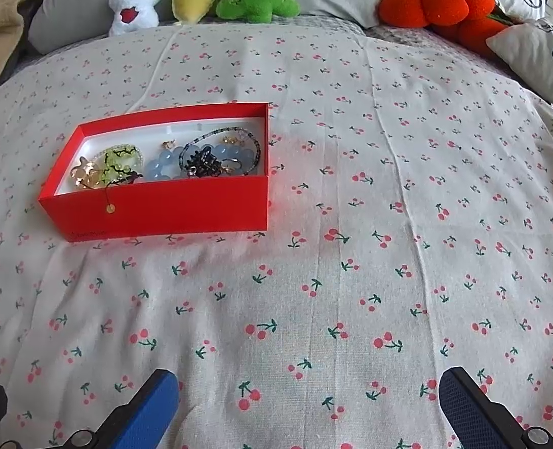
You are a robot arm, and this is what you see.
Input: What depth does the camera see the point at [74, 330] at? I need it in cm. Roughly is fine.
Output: Close to 18 cm.
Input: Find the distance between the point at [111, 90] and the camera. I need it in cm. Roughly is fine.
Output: 37 cm from the camera.
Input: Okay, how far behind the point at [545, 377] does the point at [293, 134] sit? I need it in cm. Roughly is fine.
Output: By about 15 cm.
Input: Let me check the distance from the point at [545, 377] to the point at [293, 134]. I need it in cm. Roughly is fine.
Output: It comes to 31 cm.
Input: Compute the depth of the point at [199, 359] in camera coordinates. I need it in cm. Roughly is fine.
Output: 17 cm or so.
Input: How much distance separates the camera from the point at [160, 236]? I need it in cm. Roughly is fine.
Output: 23 cm or so.
